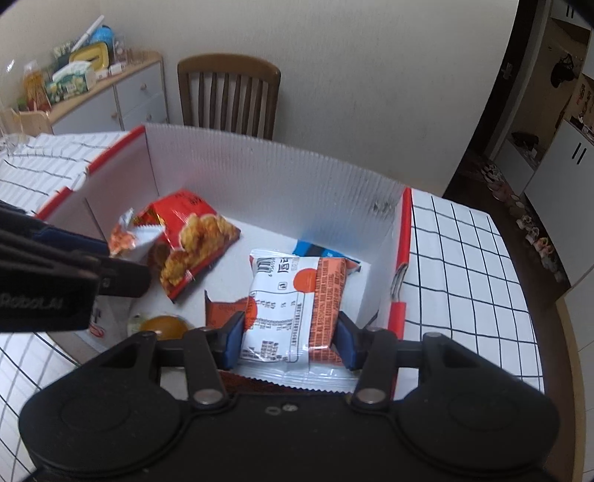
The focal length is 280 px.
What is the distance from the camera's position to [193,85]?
2.973 feet

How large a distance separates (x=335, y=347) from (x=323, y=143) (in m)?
1.067

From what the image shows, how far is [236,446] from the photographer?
0.042 m

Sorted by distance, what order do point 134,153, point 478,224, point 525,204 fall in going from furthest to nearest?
point 525,204
point 478,224
point 134,153

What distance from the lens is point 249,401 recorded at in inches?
2.20

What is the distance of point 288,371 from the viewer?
122 mm

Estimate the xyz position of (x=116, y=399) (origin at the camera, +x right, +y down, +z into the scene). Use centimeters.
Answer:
(-4.1, 3.4, 4.8)

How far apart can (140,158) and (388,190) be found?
25.6 centimetres

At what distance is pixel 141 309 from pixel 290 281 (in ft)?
0.537

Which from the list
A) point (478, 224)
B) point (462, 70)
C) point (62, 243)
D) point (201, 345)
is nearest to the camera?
point (201, 345)

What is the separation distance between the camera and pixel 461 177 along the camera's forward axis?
6.377ft

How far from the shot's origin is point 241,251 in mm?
281

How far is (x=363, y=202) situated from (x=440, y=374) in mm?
195

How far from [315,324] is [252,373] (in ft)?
0.127

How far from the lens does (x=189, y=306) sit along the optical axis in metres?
0.237

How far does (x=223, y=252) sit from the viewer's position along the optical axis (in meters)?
0.276

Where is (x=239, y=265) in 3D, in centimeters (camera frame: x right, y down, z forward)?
(-5.2, 1.2, 27.2)

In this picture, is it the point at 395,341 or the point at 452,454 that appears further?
the point at 395,341

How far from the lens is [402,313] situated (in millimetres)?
138

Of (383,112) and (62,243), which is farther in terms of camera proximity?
(383,112)

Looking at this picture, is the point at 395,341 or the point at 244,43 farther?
the point at 244,43

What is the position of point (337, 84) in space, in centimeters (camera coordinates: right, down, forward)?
(16.7, -61.0, 85.6)

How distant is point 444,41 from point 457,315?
0.935m
